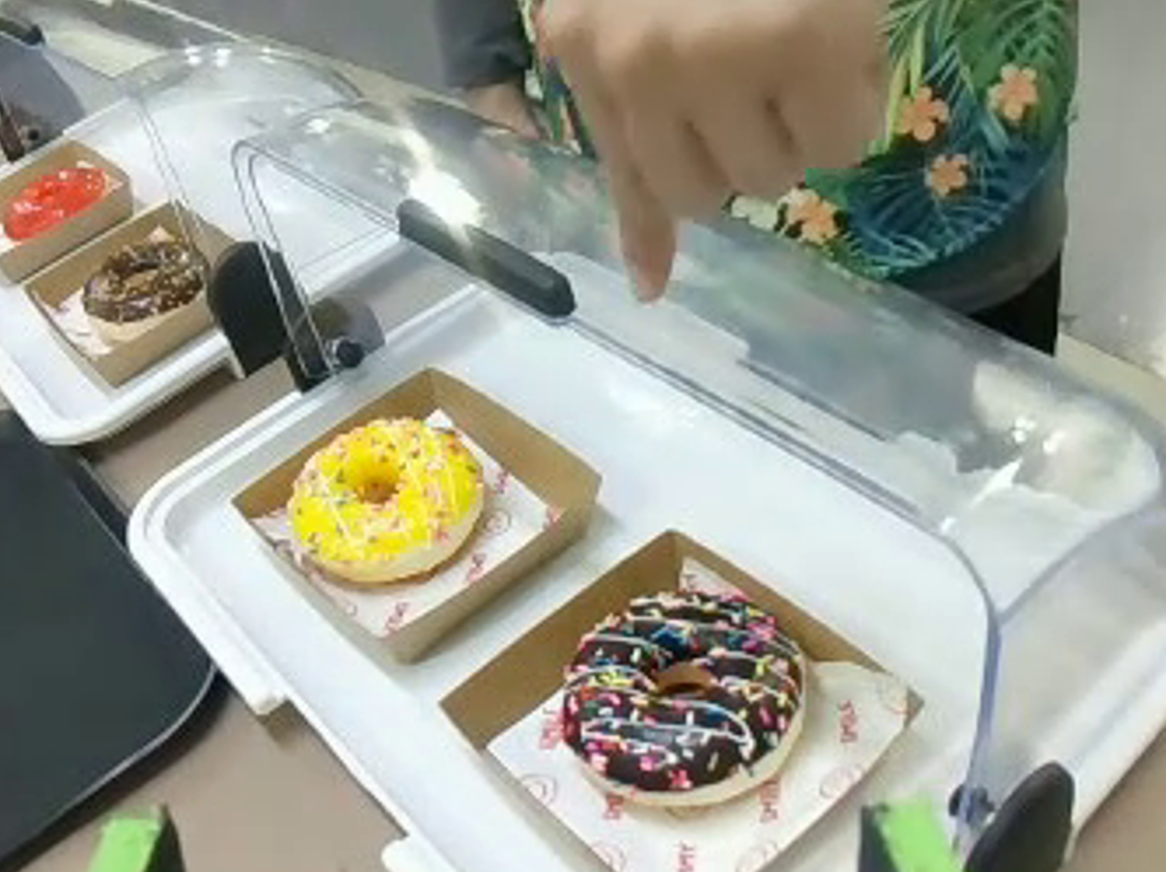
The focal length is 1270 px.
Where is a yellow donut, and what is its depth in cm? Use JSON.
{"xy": [386, 506], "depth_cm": 58.9}
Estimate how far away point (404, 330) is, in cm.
70.8
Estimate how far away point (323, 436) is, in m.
0.642
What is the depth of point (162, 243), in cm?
85.2
